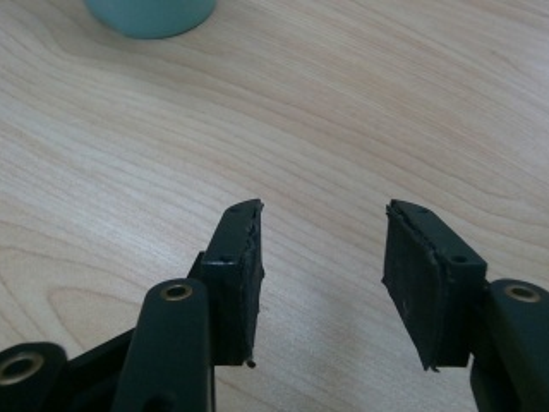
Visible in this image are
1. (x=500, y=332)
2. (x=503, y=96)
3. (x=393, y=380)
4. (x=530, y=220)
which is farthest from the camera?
(x=503, y=96)

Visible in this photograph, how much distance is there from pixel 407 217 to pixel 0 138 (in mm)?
171

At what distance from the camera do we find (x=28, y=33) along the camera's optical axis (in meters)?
0.197

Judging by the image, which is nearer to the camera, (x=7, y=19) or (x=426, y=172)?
(x=426, y=172)

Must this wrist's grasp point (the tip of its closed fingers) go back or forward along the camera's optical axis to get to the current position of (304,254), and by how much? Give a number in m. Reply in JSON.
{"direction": "forward", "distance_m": 0.033}

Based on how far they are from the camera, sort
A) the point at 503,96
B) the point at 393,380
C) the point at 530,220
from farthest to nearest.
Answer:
the point at 503,96
the point at 530,220
the point at 393,380

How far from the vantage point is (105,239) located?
14.5 cm

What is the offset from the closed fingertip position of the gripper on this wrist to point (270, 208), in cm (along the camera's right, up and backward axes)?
(-1.6, 0.5, -4.2)

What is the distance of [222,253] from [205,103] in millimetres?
121

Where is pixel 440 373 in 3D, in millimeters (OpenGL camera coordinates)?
(57, -58, -126)

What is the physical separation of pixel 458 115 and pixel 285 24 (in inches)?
4.24

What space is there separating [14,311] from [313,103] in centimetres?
14.8

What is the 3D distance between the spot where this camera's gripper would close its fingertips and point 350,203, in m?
0.049

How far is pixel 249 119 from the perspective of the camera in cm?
17.6

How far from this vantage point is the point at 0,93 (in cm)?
17.7

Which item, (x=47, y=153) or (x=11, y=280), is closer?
(x=11, y=280)

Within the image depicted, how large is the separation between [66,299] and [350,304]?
10.1cm

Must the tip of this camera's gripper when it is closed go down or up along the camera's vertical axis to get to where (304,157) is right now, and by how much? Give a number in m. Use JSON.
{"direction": "up", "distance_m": 0.028}

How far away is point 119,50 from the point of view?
0.195 metres

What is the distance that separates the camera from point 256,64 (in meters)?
0.195

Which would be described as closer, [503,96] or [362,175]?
[362,175]

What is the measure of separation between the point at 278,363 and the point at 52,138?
134 mm

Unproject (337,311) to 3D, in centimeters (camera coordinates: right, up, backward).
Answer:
(2.3, -3.8, -13.5)

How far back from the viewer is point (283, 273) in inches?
5.55

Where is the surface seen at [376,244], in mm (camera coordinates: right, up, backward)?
(41, -16, -148)

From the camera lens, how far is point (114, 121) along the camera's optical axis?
0.567ft

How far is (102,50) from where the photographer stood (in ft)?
0.637
